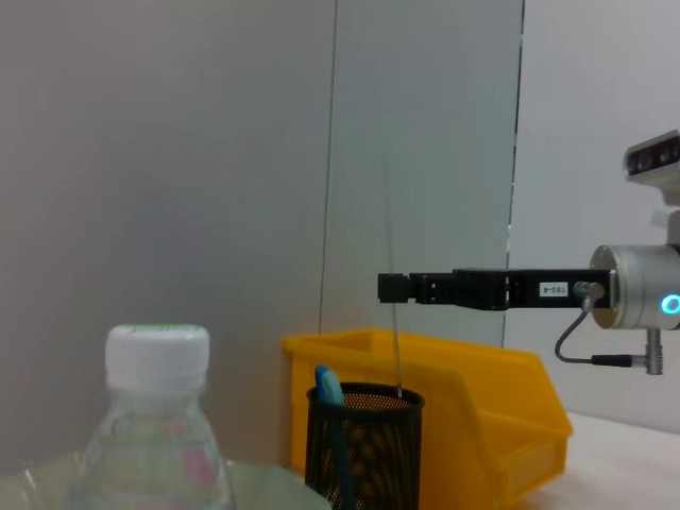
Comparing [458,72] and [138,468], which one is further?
[458,72]

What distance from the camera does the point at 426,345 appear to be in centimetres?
64.5

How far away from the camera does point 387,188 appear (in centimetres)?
70.4

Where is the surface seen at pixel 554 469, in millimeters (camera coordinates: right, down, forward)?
(183, 175, 539)

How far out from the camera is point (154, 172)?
1.566 feet

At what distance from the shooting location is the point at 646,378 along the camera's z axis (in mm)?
835

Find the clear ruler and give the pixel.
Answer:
(394, 307)

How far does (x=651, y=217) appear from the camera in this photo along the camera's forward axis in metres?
0.833

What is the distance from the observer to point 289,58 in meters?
0.580

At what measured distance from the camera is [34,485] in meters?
0.403

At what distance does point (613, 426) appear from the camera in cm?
82.8

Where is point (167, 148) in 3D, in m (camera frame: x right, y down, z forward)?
(-0.123, -0.081, 0.484)

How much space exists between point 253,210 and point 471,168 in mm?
392

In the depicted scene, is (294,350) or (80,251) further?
(294,350)

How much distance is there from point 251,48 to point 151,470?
41.9 centimetres

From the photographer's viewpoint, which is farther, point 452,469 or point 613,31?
point 613,31

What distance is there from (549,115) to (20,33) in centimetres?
71.2

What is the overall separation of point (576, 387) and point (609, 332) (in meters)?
0.089
